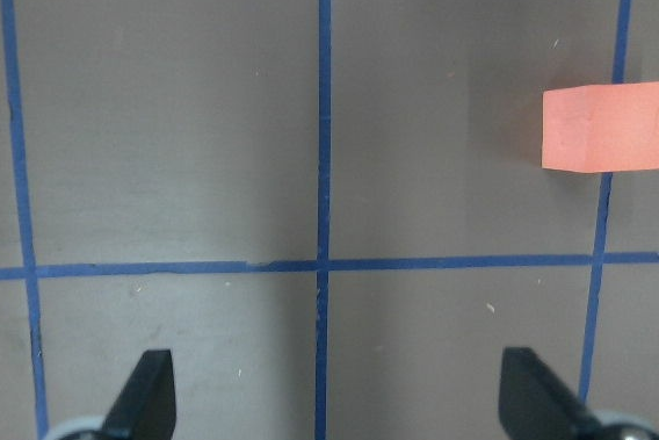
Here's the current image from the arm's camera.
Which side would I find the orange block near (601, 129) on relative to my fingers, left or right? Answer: right
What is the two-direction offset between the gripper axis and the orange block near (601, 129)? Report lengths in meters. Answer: 0.202 meters right, 0.064 meters up
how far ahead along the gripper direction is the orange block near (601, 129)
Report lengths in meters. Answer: approx. 0.253 meters
